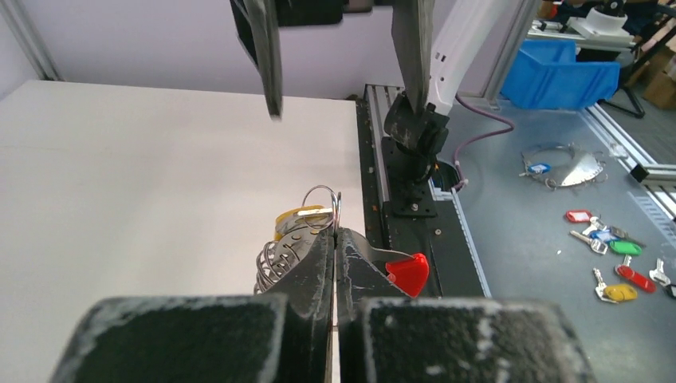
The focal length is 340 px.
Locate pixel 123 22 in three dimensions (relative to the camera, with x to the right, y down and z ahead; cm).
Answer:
(-45.0, -35.4, 70.7)

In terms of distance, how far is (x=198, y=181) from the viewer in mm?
559

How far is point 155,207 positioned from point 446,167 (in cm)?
49.4

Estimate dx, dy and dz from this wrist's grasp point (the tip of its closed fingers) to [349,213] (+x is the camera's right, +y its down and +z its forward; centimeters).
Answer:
(1.7, 1.4, 39.0)

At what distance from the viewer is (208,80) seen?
801 millimetres

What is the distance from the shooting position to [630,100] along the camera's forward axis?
2672 mm

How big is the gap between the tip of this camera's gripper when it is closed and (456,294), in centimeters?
35.7

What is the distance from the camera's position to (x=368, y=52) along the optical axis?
2.517 ft

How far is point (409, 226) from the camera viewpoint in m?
0.53

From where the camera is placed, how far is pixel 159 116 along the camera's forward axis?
2.201 ft

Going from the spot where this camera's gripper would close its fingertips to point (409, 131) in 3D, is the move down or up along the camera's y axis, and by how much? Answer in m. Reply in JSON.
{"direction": "up", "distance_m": 0.108}

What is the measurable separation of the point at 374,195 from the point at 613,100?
303.9cm

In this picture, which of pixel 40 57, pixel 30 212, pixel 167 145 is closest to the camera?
pixel 30 212

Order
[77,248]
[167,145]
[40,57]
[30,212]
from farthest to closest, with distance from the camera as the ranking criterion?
[40,57] > [167,145] > [30,212] > [77,248]

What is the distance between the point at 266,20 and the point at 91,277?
1.456ft

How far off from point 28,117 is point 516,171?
3.025 ft

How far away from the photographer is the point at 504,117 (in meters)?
0.77

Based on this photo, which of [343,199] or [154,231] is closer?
[154,231]

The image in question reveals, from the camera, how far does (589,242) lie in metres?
0.53

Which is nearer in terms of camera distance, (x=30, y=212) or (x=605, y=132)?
(x=30, y=212)

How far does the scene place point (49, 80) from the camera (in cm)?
77.3

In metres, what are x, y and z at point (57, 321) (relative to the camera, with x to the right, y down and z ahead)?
(-0.323, 0.147, 0.389)

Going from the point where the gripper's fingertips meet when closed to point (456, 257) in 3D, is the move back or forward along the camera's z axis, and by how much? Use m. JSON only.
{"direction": "forward", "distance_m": 0.342}

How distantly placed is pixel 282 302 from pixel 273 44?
0.13 m

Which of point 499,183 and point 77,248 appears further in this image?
point 499,183

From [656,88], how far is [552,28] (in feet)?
7.61

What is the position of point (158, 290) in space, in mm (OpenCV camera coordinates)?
(-227, 121, 425)
